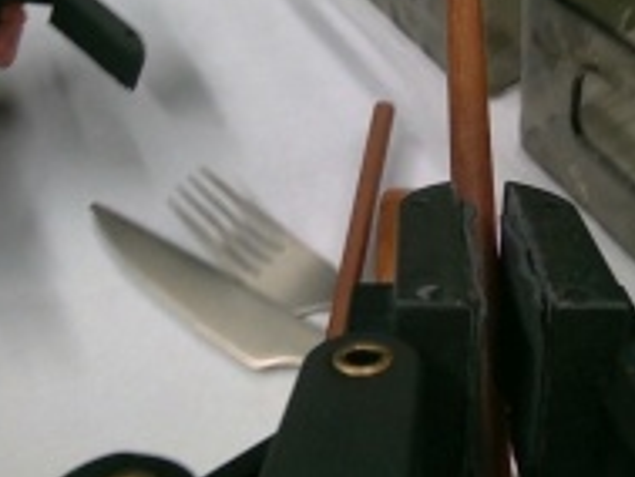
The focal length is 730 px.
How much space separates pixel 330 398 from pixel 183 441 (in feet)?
0.56

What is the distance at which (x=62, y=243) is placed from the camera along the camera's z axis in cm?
28.2

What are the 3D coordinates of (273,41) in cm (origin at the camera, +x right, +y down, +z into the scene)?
(-1.9, -9.0, 33.4)

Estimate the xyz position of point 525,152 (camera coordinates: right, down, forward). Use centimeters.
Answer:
(7.7, -3.2, 26.2)

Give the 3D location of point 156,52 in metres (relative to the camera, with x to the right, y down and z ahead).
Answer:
(-0.074, -0.087, 0.345)

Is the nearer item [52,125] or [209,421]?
[209,421]

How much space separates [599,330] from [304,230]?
0.640 ft

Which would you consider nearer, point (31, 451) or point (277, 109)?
point (31, 451)

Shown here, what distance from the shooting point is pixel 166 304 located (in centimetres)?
25.5

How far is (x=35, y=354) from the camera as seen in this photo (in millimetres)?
254

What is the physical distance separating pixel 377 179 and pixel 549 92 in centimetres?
6.5

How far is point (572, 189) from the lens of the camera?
24.0 centimetres

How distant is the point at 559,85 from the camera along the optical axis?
0.22 m

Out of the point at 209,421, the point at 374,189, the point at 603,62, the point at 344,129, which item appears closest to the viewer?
the point at 603,62

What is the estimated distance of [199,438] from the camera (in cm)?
22.2

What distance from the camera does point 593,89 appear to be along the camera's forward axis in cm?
20.0

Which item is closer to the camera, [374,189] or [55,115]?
[374,189]

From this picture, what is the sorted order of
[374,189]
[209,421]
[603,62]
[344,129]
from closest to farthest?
[603,62] → [209,421] → [374,189] → [344,129]

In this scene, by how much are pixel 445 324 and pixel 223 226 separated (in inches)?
8.02

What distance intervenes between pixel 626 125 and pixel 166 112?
0.639ft

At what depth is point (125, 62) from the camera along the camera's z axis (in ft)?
0.90

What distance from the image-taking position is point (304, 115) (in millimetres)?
299
